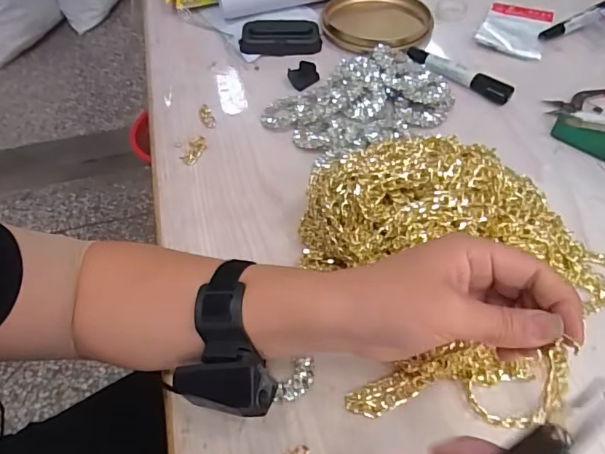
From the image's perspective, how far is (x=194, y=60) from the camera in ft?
2.048

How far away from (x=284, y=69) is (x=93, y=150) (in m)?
1.109

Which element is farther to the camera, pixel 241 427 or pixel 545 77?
pixel 545 77

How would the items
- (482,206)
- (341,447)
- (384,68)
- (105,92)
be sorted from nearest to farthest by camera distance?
(341,447), (482,206), (384,68), (105,92)

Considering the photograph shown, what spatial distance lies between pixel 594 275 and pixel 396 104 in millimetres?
260

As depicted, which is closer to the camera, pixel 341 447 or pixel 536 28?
pixel 341 447

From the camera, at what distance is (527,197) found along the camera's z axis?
0.424m

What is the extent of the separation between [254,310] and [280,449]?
0.361ft

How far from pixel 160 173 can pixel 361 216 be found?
0.230 m

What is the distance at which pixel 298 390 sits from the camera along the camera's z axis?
364 millimetres

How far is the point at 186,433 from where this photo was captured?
0.345 metres

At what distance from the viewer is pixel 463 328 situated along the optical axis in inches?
10.41

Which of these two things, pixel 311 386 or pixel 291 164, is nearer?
pixel 311 386

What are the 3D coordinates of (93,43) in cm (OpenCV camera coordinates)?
(-95.4, -83.6, 202.4)

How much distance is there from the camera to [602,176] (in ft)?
1.641

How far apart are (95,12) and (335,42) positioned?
186.4 centimetres

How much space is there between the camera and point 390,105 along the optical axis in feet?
1.802

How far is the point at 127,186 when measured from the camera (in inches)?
58.31

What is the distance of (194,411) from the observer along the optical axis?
0.354 meters

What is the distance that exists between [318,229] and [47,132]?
5.138 feet

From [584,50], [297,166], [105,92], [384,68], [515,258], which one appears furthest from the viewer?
[105,92]

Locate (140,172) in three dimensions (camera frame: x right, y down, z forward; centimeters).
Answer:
(-53.2, -17.8, 147.5)

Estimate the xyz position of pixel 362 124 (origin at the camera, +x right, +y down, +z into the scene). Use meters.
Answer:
(0.067, -0.117, 0.538)
